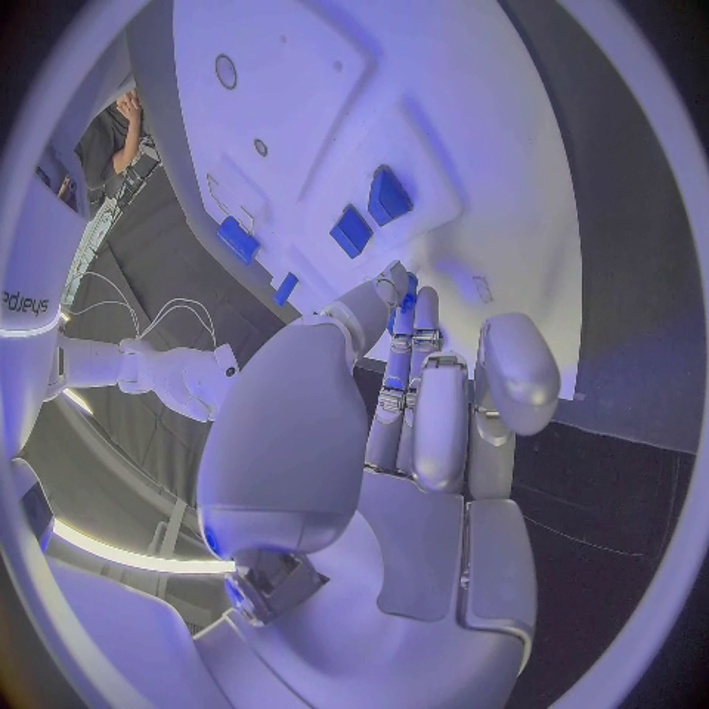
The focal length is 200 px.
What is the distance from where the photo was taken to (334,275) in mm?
196

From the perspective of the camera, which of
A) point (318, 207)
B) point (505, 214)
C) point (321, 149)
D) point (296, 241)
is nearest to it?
point (505, 214)

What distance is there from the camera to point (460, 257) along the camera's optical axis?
0.328 feet

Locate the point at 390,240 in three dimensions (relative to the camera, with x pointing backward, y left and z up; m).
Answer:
(-0.118, -0.020, 0.059)

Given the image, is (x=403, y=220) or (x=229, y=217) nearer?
(x=403, y=220)

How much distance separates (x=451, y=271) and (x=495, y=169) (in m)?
0.058

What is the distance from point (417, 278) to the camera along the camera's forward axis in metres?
0.133

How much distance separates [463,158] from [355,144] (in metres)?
0.052

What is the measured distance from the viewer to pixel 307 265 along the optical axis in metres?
0.207

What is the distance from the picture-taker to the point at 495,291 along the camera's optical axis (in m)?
0.101

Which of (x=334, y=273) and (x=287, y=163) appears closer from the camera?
(x=287, y=163)

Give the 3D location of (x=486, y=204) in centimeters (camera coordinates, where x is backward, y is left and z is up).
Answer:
(-7.0, -5.7, 5.4)

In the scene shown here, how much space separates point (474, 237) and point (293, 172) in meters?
0.121

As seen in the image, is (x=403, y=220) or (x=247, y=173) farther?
(x=247, y=173)

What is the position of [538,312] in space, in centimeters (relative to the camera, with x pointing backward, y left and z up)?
(-8.8, -10.5, 2.0)

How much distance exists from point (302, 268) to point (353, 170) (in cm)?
14.1

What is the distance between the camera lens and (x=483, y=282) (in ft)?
0.334

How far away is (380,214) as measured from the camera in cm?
8.7

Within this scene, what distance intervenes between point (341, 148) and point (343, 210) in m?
0.036

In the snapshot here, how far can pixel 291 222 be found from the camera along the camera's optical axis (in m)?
0.162

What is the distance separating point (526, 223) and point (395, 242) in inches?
2.99

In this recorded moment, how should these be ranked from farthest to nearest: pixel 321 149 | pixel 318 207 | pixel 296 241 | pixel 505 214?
pixel 296 241 > pixel 318 207 > pixel 321 149 > pixel 505 214

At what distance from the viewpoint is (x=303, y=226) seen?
6.24 inches
